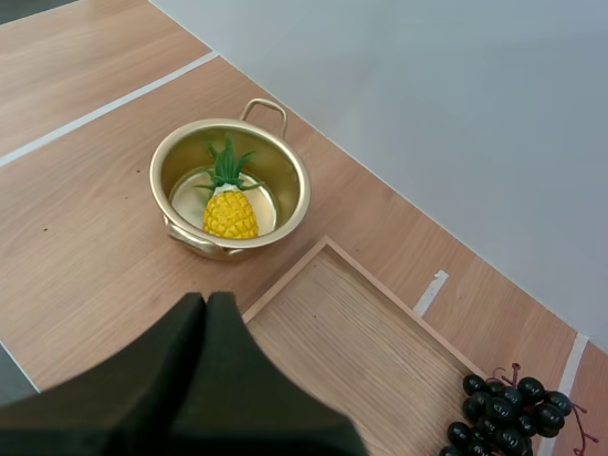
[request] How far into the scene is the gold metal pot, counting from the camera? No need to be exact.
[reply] 48 cm
